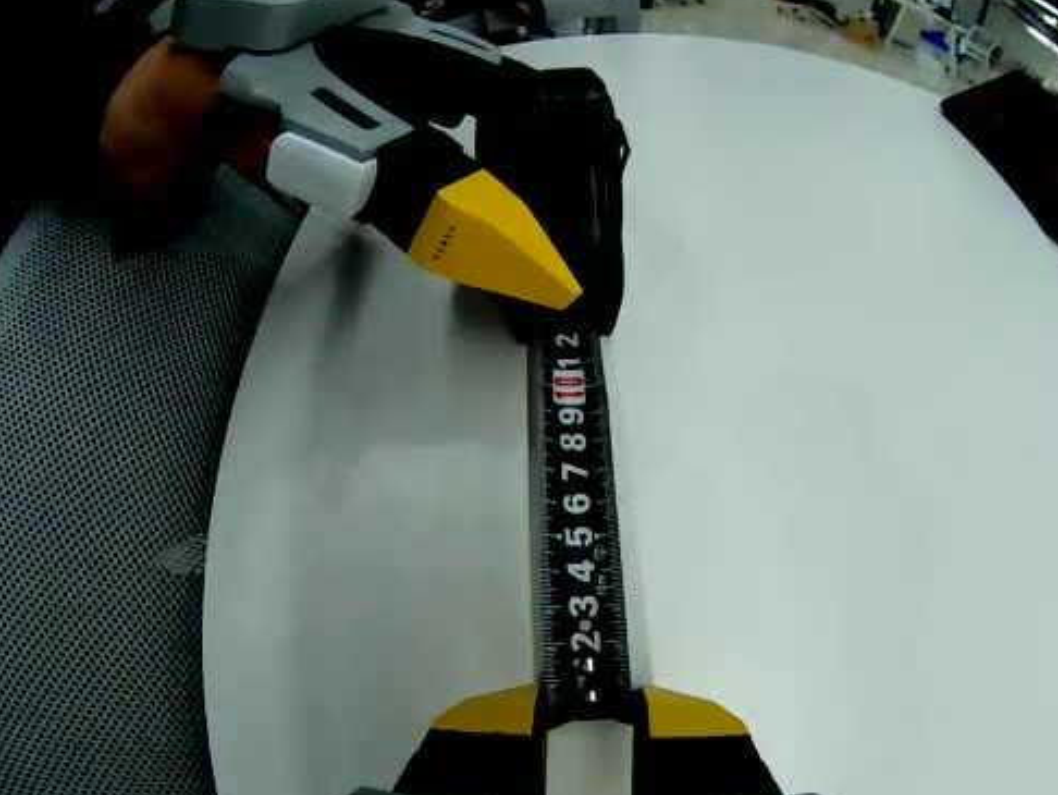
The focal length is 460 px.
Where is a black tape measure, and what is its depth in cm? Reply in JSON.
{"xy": [588, 687], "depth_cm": 10.6}
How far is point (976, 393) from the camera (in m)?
0.156
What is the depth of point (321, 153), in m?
0.092
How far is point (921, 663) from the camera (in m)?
0.119
